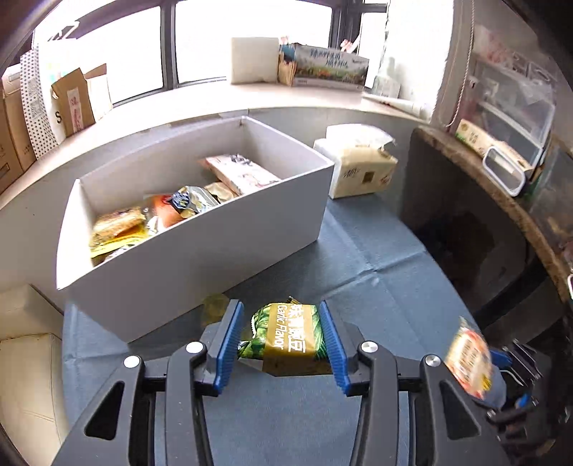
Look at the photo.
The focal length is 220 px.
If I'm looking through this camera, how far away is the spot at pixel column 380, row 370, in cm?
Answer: I'd say 6.2 cm.
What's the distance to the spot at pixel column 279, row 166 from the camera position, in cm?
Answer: About 30.2 cm.
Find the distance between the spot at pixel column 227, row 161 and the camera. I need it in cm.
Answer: 29.8 cm, roughly.
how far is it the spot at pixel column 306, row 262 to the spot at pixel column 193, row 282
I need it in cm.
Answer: That's roughly 14.5 cm.
